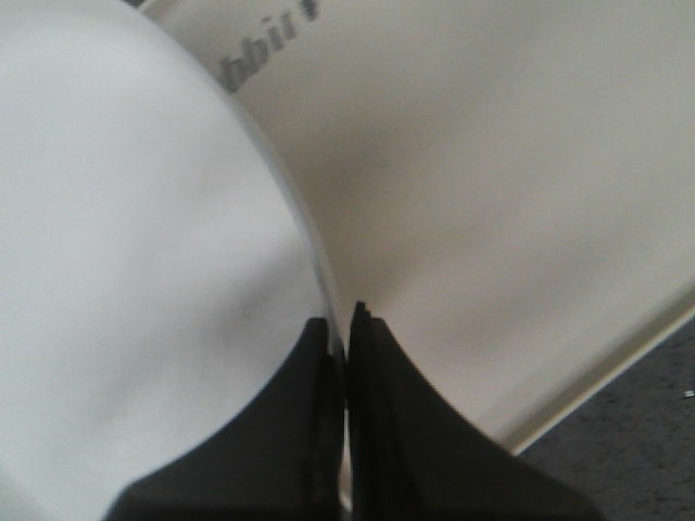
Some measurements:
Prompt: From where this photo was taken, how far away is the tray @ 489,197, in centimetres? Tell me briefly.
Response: Seen from the camera, the tray @ 489,197 lies at a depth of 23.2 cm.

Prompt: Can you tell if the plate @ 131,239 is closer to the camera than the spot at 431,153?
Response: yes

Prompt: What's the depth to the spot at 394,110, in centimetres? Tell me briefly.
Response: The range from the camera to the spot at 394,110 is 24.0 cm.

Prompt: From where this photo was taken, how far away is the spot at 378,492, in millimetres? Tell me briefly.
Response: The z-distance from the camera to the spot at 378,492 is 78 mm.

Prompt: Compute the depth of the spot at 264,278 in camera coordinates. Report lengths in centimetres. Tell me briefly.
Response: The spot at 264,278 is at a depth of 14.7 cm.

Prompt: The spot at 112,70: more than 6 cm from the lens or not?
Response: yes

